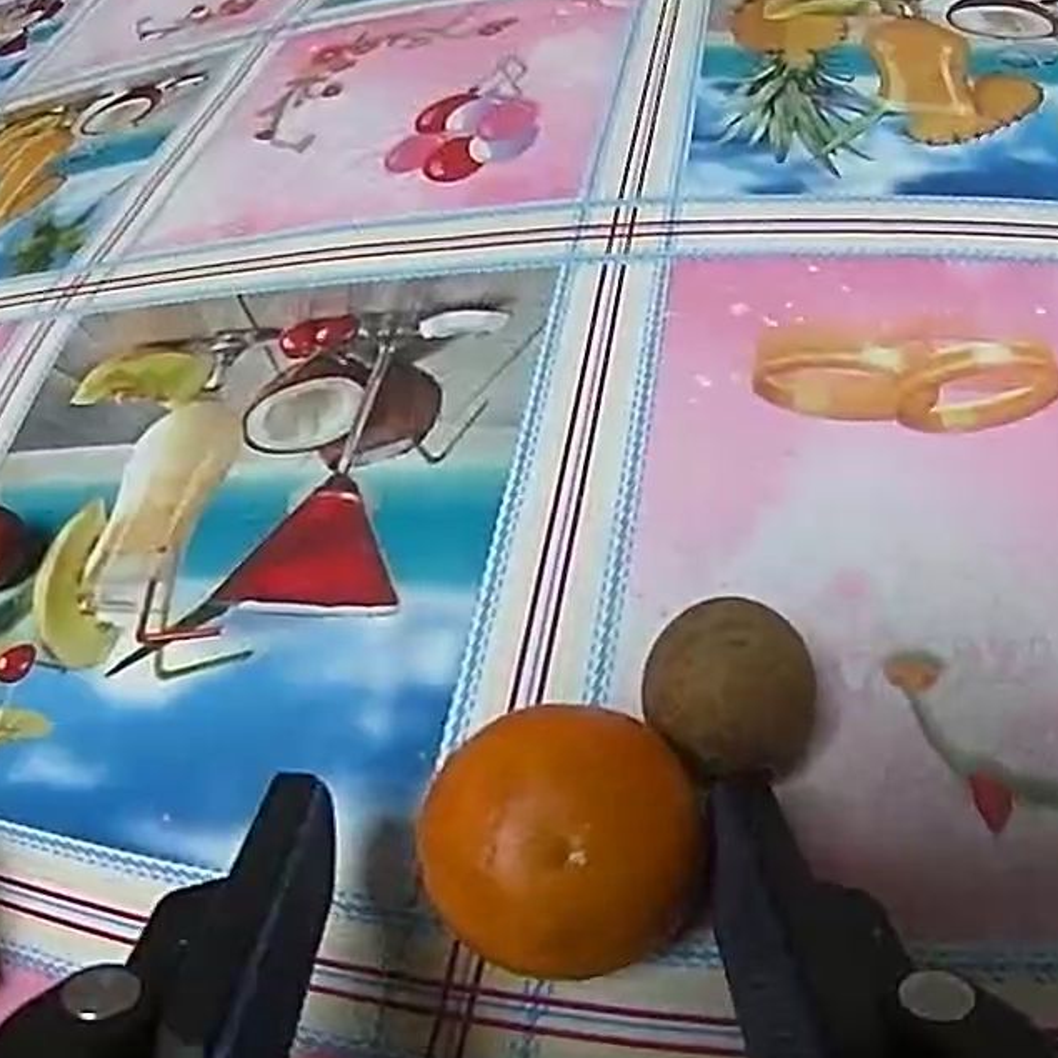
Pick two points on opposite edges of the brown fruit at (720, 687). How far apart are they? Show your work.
Physical size ≈ 2.0 cm
Endpoints: (642, 687), (815, 687)
Apparent size = 815 - 642 = 173 px
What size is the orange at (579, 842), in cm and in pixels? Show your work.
Physical size ≈ 3.0 cm
Endpoints: (417, 842), (700, 842)
Apparent size = 700 - 417 = 283 px
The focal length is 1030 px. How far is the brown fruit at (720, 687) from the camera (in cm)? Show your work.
Depth = focal length · physical size / apparent size = 1030 · 2.0 / 173 = 11.9 cm
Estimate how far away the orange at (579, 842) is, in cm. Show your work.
Depth = focal length · physical size / apparent size = 1030 · 3.0 / 283 = 10.9 cm
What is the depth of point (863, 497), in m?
0.145
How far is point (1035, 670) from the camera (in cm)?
12.2
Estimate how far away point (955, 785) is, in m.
0.116
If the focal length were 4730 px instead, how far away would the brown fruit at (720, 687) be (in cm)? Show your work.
Depth = focal length · physical size / apparent size = 4730 · 2.0 / 173 = 54.7 cm
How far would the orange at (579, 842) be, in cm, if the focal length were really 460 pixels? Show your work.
Depth = focal length · physical size / apparent size = 460 · 3.0 / 283 = 4.9 cm
